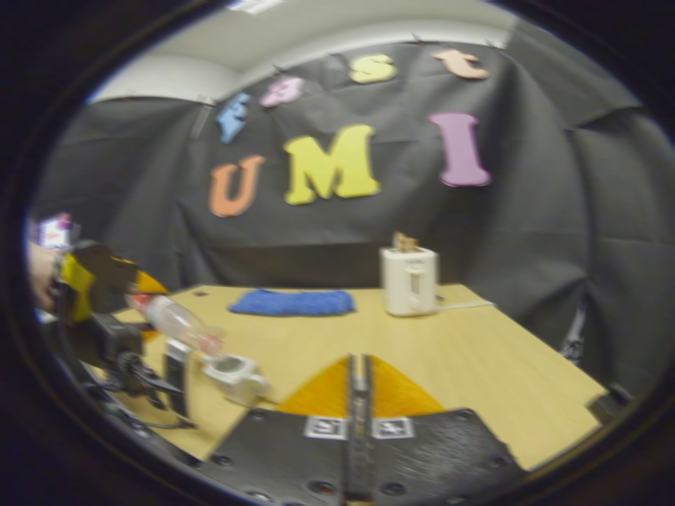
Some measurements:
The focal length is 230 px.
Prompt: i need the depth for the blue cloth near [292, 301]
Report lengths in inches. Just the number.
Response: 23.7

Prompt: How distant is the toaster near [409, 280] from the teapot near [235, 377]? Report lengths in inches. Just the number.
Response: 15.7

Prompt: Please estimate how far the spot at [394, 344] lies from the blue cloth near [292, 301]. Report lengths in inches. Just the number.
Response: 13.2

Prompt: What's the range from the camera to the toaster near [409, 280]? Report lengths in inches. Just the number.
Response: 18.5

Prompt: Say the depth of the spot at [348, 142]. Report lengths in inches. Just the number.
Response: 28.8

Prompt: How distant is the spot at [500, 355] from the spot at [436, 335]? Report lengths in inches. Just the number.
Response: 5.4

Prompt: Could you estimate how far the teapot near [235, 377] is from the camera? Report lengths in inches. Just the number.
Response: 7.4

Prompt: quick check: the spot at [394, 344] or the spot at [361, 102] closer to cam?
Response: spot at [394, 344]

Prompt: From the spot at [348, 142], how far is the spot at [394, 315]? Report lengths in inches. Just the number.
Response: 26.7

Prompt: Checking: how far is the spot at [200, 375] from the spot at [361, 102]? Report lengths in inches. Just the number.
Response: 41.4

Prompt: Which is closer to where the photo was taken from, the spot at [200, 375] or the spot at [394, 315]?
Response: spot at [200, 375]

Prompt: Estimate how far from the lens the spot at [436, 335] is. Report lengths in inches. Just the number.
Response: 14.2

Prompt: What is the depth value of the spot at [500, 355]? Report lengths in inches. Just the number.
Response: 9.4

